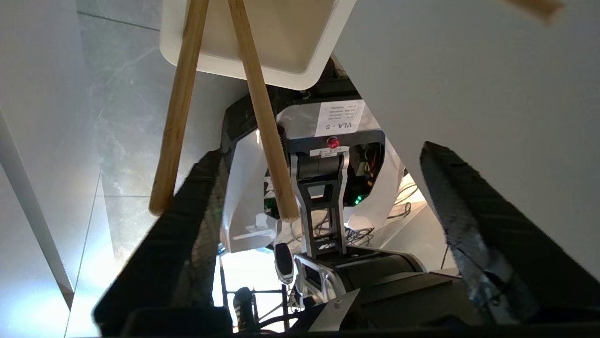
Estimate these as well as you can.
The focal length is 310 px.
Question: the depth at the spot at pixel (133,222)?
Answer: about 112.5 centimetres

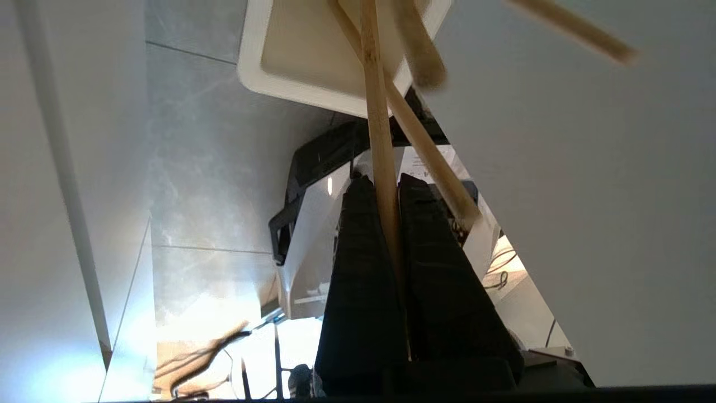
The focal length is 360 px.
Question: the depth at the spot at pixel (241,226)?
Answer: about 103.9 centimetres

